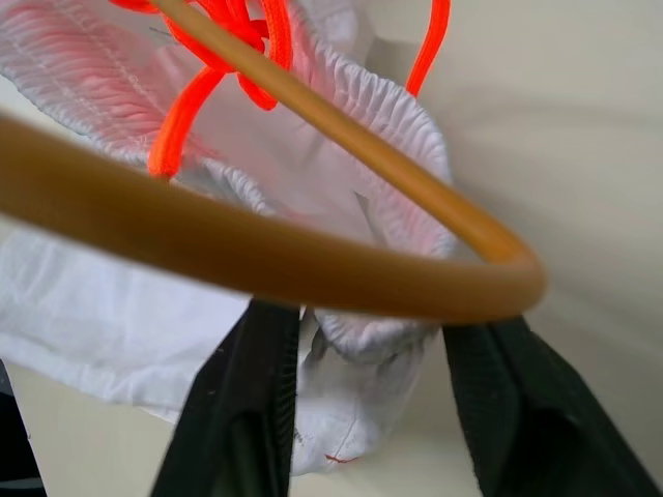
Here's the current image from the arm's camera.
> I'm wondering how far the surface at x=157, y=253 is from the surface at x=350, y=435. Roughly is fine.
64 mm.
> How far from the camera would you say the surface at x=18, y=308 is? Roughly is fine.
222 mm.
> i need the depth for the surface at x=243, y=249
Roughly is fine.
62 mm.
